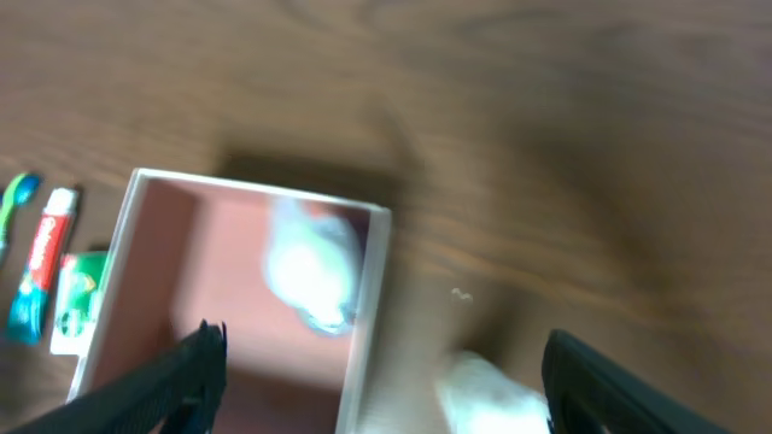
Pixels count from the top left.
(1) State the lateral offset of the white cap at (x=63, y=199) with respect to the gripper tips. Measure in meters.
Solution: 0.311 meters to the left.
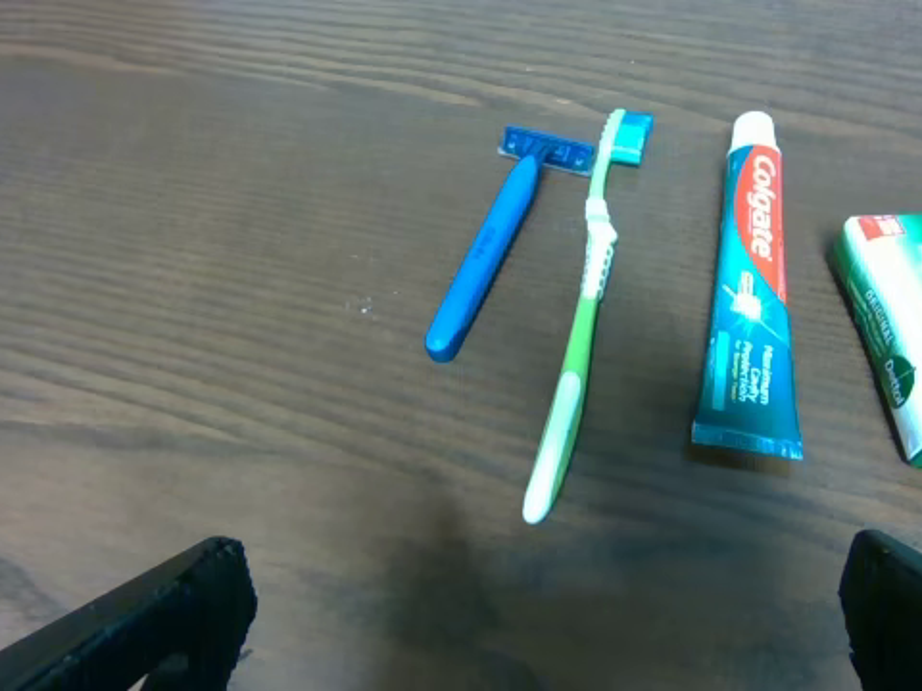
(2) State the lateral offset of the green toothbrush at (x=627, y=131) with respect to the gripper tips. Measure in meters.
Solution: 0.042 meters to the right.
